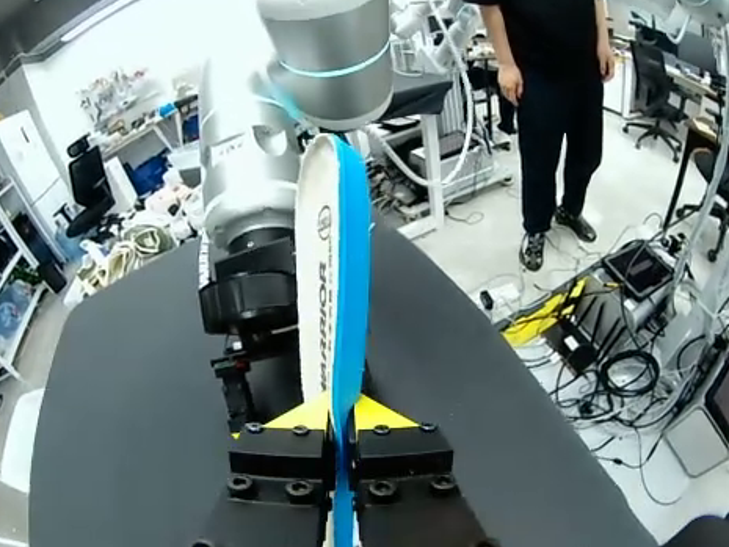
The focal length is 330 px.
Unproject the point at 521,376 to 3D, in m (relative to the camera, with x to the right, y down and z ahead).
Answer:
(0.146, 0.095, 0.272)

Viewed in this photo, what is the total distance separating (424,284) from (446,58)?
1650 mm

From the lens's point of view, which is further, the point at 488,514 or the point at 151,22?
the point at 151,22

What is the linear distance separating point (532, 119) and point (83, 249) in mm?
1897

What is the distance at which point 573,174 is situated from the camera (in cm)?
130.2

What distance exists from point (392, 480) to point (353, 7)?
0.825ft

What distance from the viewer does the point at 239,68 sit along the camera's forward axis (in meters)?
0.26

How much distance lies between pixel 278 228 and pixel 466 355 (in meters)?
0.21

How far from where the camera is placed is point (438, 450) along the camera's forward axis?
0.266 feet

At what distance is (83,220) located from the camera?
2.27 metres

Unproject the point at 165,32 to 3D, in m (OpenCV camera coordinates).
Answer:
(-2.370, -2.993, 2.693)

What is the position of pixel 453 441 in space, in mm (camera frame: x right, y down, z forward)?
(77, 140, 246)

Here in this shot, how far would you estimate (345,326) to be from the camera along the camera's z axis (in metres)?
0.10

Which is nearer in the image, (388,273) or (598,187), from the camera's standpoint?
(388,273)

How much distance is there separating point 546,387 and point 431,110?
1.09 meters

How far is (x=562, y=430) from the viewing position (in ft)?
0.74

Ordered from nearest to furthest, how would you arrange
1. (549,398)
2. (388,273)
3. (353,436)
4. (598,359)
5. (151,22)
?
(353,436), (549,398), (388,273), (598,359), (151,22)

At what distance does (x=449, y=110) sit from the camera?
1734mm

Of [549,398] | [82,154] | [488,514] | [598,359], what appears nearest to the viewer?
[488,514]

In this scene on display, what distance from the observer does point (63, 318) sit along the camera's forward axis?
1.82 meters

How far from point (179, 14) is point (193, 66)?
0.79 meters

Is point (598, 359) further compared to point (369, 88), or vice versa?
point (598, 359)

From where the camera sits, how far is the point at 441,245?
160.1cm
